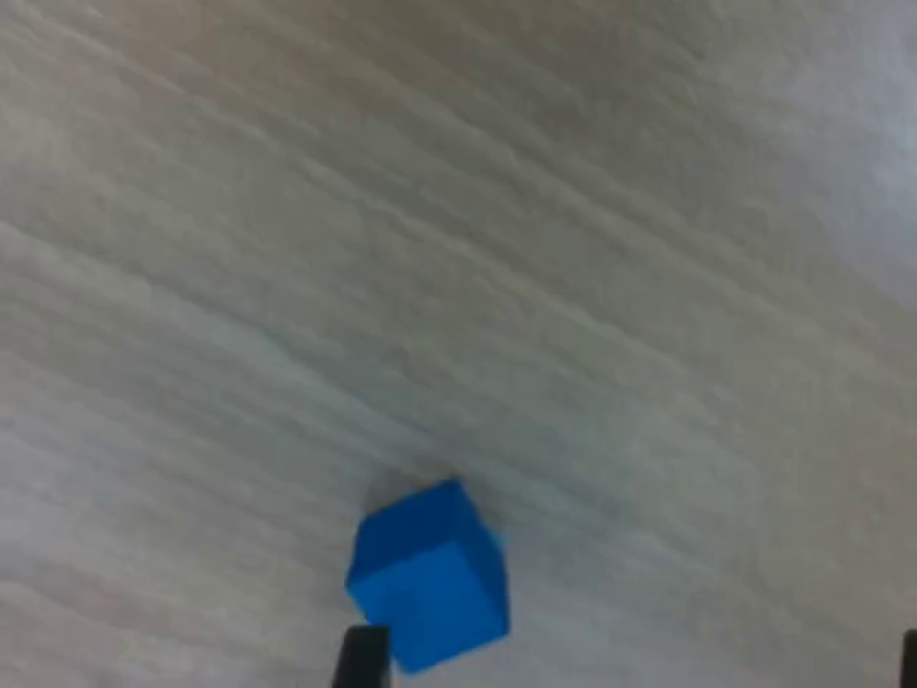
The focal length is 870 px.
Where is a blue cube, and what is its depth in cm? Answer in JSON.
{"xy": [427, 572], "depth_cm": 17.4}
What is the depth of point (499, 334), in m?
0.183
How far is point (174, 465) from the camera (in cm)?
19.6
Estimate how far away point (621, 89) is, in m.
0.166
